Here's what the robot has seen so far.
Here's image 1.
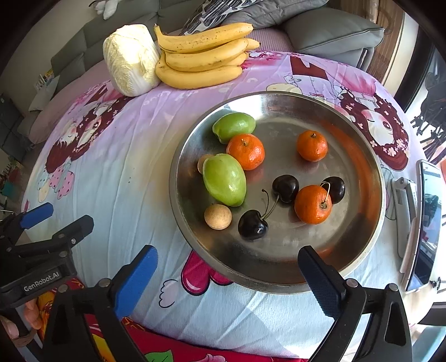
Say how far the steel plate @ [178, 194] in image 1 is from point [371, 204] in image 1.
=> about 20.5 cm
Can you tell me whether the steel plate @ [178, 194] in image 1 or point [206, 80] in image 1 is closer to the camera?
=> the steel plate @ [178, 194] in image 1
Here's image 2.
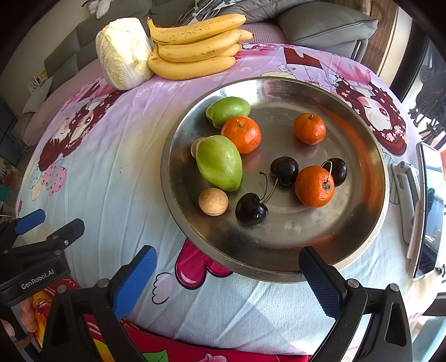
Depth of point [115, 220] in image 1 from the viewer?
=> about 18.7 cm
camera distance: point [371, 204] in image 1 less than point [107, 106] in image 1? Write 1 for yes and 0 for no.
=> 1
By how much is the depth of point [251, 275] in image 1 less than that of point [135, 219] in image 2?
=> 4.3 cm
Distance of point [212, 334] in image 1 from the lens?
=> about 11.4 cm
